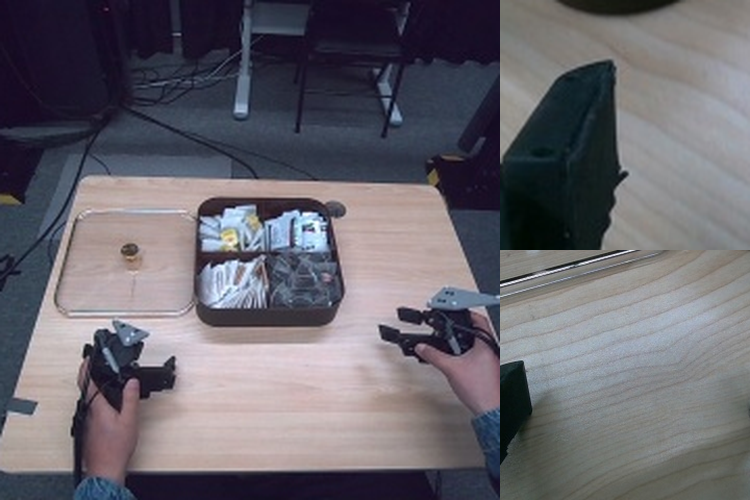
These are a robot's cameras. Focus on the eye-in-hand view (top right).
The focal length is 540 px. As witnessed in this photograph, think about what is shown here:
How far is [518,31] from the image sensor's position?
20.5cm

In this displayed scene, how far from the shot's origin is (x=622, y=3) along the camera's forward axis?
0.19m

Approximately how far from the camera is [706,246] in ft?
0.50

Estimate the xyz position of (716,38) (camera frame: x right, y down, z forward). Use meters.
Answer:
(0.032, -0.030, 0.185)

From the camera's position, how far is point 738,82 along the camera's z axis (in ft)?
0.57

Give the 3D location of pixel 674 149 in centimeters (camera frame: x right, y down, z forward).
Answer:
(1.6, 0.7, 16.9)

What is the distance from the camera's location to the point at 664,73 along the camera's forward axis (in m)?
0.18

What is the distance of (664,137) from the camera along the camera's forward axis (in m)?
0.17

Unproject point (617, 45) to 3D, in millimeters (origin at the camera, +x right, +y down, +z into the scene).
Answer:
(-2, -28, 192)

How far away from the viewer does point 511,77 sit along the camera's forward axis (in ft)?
0.64

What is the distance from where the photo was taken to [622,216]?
6.39 inches

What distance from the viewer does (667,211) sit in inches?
6.30
